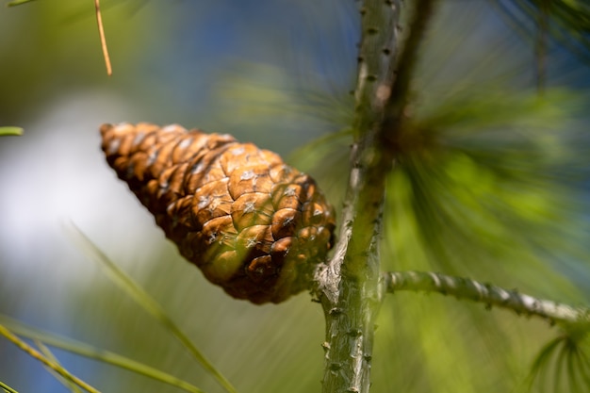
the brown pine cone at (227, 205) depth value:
36 centimeters
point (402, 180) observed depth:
41 centimeters
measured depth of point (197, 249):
37 centimeters
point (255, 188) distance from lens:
36 centimeters
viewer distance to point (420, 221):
41 centimeters
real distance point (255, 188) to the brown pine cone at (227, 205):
1 centimeter
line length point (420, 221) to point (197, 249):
9 centimeters
